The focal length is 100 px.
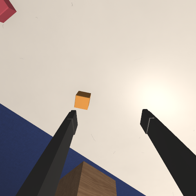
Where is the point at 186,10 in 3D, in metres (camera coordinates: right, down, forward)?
(0.119, -0.118, 0.138)

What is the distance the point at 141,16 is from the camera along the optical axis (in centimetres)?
14.3

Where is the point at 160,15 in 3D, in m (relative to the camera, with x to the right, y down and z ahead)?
(0.086, -0.114, 0.141)

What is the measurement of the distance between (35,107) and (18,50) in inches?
4.14

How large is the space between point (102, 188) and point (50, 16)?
5.239 ft

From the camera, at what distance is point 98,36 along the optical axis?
155mm

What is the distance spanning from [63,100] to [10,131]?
1.394m

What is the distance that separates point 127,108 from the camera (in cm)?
20.0

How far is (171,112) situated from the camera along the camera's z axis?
199 mm

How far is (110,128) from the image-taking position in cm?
22.1

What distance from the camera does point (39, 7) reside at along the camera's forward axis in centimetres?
14.5

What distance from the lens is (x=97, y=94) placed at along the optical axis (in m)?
0.192

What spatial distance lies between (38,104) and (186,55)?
275 mm

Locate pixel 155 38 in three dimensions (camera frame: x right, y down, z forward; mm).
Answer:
(86, -89, 152)

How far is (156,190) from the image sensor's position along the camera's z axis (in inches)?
11.80

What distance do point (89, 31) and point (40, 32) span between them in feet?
0.251

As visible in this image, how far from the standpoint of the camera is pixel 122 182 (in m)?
1.434
